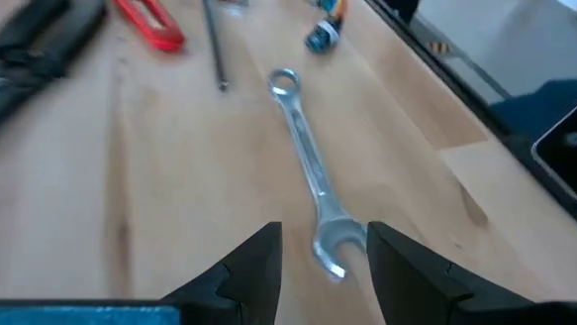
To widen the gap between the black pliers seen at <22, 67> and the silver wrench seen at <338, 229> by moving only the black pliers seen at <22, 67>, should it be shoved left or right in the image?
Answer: Left
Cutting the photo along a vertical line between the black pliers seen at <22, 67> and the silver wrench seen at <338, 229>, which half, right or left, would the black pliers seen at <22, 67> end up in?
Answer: Left
